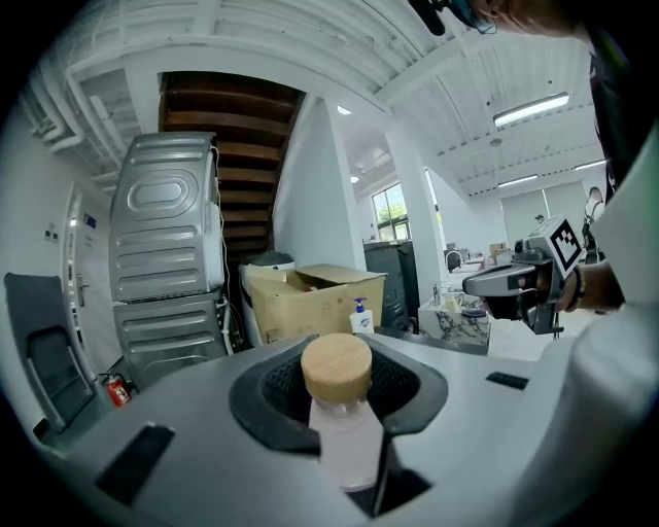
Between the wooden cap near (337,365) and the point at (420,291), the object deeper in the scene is the point at (420,291).
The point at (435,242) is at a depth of 1.3 meters.
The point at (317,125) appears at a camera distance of 1.1 meters.
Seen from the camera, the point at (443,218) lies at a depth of 4.2 meters.
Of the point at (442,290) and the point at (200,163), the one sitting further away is the point at (442,290).
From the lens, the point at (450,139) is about 1.8 meters away.
